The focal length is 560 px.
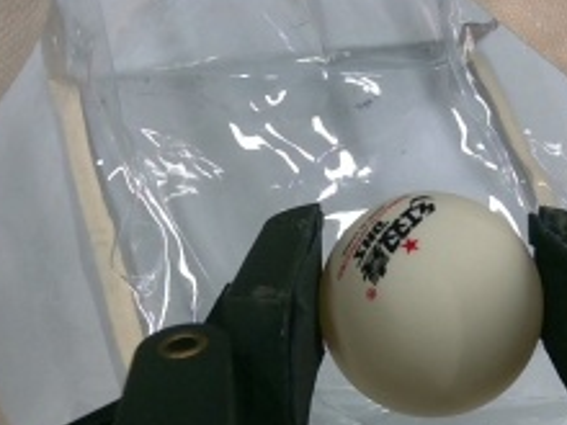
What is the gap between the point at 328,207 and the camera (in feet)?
0.99

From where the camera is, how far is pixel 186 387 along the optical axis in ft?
0.21

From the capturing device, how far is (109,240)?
11.01 inches

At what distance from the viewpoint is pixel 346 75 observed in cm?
33.4

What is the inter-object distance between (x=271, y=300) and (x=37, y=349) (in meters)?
0.21

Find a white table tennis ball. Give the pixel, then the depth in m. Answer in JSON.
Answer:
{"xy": [431, 302], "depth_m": 0.082}

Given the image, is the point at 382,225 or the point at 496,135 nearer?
the point at 382,225

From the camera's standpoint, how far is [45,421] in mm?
249

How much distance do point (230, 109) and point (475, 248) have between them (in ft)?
0.80

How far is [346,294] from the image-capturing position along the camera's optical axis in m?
0.09

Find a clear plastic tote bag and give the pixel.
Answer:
(289,130)

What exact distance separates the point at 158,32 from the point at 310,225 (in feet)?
0.84

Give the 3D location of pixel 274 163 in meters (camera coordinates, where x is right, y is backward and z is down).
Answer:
(-0.004, -0.307, -0.026)

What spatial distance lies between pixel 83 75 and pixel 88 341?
0.13 m

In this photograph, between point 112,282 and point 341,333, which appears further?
point 112,282

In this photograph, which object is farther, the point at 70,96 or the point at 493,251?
the point at 70,96

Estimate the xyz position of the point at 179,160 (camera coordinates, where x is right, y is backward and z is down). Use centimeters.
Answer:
(-5.1, -29.9, -2.6)

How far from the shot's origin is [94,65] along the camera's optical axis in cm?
30.9

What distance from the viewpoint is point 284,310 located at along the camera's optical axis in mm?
74
